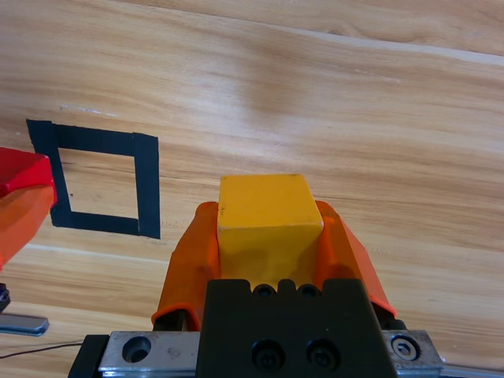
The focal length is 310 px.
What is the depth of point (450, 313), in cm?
33.0
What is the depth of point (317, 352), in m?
0.07
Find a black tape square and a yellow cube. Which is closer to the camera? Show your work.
Black tape square: at (50, 137), depth ≈ 24.2 cm
Yellow cube: at (270, 226), depth ≈ 11.5 cm
Comparison: 11.5 < 24.2
Answer: yellow cube
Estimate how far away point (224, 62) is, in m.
0.21
